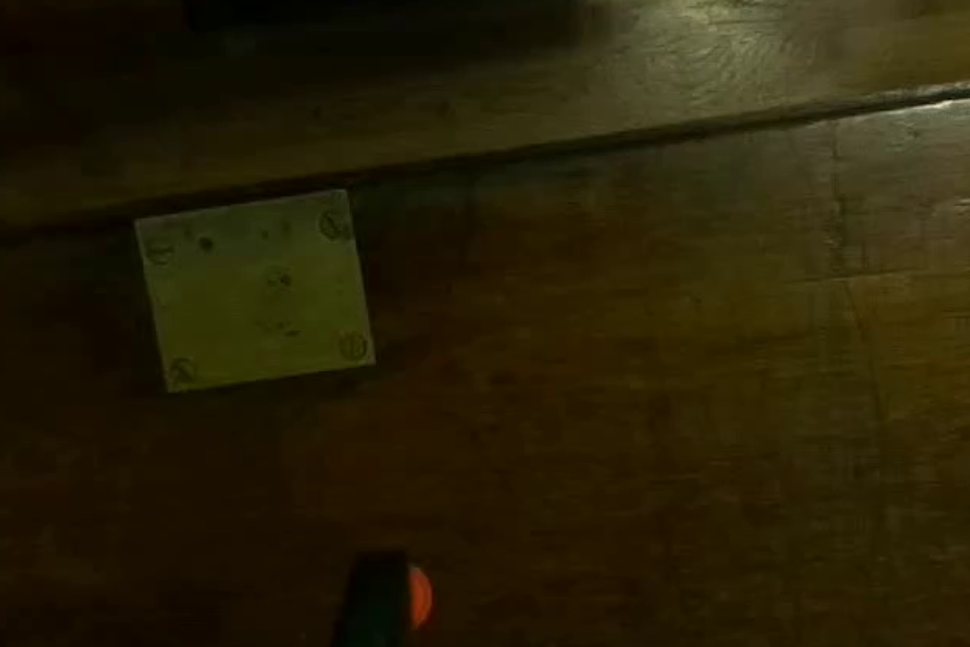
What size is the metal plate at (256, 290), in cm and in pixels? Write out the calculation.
Actual size ≈ 8.1 cm
Edges: (150, 307), (364, 275)
Size in pixels = √((364 − 150)² + (307 − 275)²) = 216 px
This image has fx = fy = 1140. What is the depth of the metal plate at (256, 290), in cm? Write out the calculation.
Depth = focal length × actual size / size in pixels = 1140 × 8.1 / 216 = 42.8 cm
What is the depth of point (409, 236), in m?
0.43
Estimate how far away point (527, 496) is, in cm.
45.3
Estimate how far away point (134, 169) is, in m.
1.09
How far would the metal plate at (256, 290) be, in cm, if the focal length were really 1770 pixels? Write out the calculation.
Depth = focal length × actual size / size in pixels = 1770 × 8.1 / 216 = 66.4 cm
